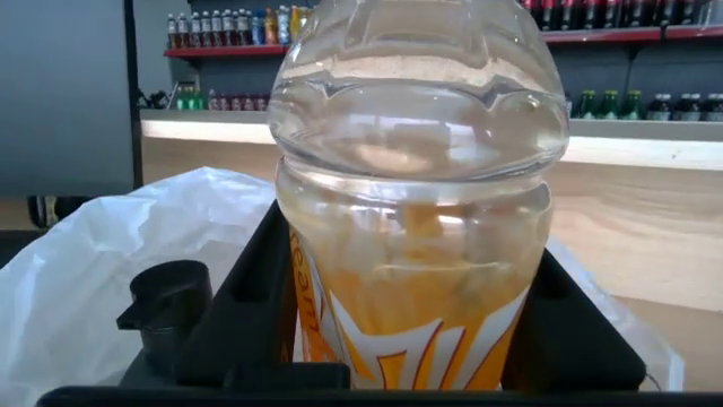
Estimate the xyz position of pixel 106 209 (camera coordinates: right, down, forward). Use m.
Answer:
(-0.159, 0.004, 0.233)

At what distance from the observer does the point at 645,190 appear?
38.5 centimetres

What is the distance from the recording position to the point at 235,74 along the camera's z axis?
2107 millimetres

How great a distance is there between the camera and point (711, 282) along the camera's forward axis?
394 millimetres

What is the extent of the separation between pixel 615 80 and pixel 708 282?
5.315 feet

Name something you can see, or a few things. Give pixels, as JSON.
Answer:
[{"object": "orange drink bottle", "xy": [420, 226]}]

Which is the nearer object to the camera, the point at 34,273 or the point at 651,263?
the point at 34,273

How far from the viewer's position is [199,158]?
53.6 centimetres

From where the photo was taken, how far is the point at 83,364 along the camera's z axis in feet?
0.663

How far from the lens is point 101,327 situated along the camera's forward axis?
212mm

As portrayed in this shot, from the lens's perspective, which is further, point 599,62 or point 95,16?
point 599,62

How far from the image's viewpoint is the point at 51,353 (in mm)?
186

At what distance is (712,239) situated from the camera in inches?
15.00

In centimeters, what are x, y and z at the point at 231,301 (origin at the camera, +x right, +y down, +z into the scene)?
(-2.8, 2.2, 8.2)

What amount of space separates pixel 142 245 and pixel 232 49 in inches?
73.14

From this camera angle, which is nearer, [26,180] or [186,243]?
[186,243]

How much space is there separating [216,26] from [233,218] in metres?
1.905

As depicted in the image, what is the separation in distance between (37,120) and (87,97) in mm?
68
